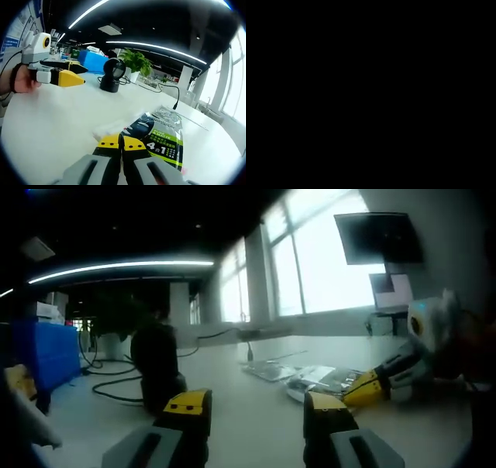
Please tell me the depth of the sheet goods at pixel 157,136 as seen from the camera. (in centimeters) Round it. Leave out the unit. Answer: 14
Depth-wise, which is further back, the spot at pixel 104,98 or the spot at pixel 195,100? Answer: spot at pixel 195,100
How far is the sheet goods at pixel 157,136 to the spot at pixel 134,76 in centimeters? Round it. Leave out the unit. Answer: 74
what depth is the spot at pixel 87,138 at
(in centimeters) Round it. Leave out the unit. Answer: 11
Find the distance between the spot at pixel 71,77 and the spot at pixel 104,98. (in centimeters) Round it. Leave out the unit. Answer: 15
